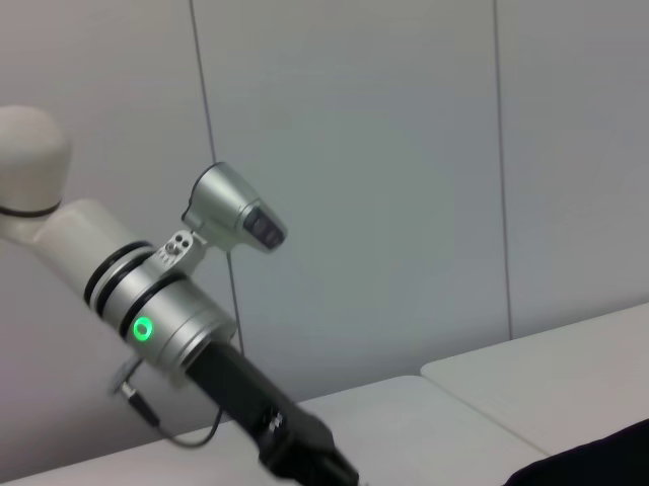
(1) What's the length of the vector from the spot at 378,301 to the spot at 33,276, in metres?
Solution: 0.43 m
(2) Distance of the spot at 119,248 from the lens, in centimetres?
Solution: 46 cm
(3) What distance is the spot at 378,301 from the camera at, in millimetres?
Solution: 842 mm
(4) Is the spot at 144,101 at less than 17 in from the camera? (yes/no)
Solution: no
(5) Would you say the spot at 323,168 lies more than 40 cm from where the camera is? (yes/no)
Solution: yes
